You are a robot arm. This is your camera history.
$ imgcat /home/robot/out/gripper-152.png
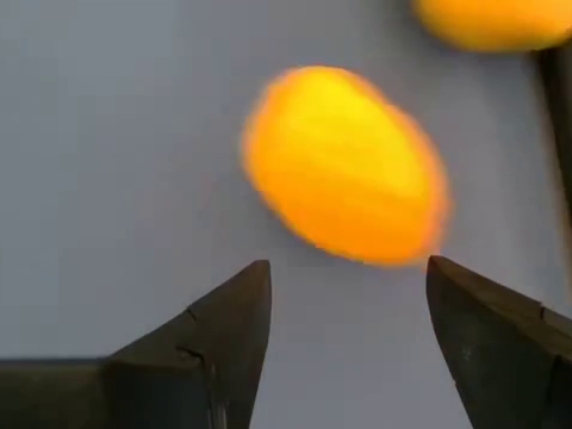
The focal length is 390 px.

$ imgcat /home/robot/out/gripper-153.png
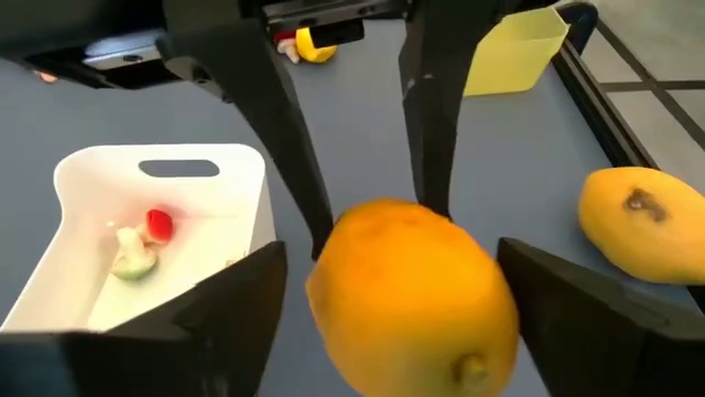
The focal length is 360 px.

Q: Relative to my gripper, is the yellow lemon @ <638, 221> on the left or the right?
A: right
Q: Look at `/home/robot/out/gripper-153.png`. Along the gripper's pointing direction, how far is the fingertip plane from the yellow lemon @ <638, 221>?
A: approx. 4.5 inches
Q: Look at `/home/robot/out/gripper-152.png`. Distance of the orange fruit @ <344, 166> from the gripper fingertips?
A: approx. 1.4 inches
